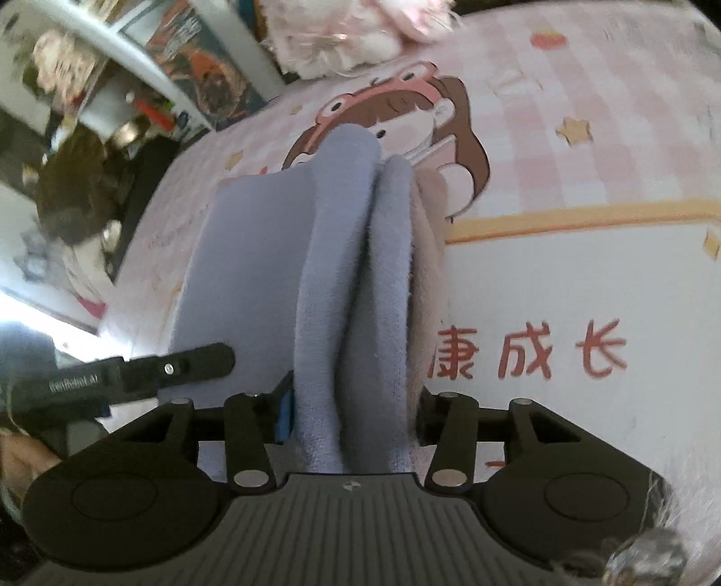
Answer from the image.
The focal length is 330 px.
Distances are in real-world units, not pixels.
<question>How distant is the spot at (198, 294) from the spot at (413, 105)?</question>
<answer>About 226 millimeters.</answer>
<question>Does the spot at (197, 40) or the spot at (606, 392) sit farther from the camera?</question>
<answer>Probably the spot at (197, 40).</answer>
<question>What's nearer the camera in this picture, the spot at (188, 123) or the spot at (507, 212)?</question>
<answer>The spot at (507, 212) is nearer.</answer>
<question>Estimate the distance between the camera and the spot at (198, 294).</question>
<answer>Roughly 181 millimeters.</answer>
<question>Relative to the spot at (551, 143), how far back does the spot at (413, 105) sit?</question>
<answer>The spot at (413, 105) is 84 millimeters farther back.</answer>
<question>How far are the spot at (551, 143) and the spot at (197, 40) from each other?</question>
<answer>~476 millimeters</answer>
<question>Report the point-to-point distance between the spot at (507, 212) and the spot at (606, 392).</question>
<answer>About 109 millimeters, straight-line.</answer>
